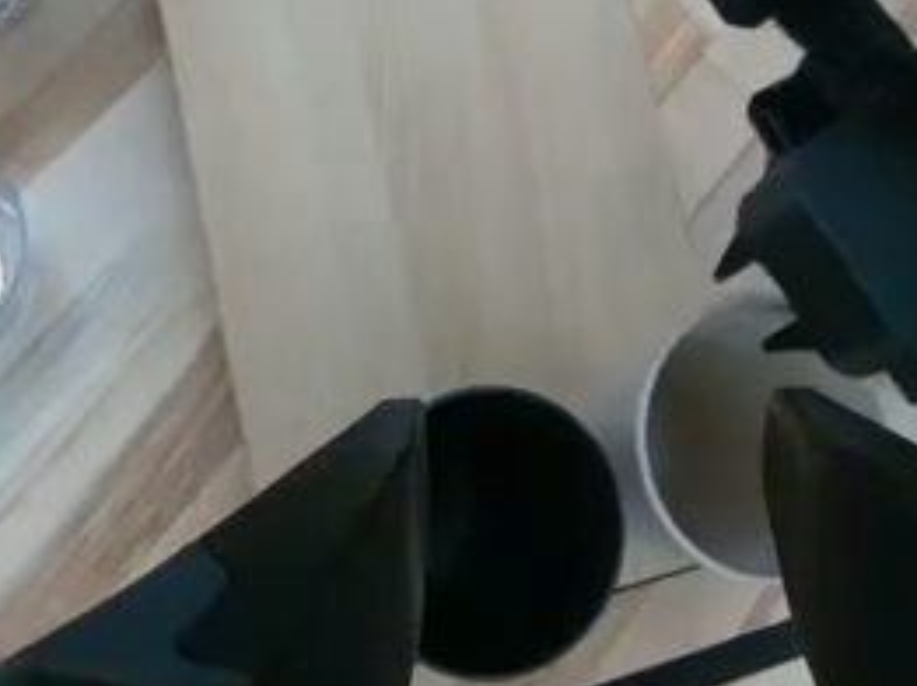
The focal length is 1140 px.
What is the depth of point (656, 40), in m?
0.546
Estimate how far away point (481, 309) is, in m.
0.450
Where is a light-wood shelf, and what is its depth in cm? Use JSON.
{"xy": [376, 64], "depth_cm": 45.4}
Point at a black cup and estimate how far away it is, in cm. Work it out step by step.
Pixel: (519, 530)
Edges: (521, 674), (526, 394)
Apparent size = √((526 - 521)² + (674 - 394)²) = 280 px
Actual size ≈ 7.4 cm
Depth = focal length · actual size / apparent size = 1140 · 7.4 / 280 = 30.1 cm
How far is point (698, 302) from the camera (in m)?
0.480
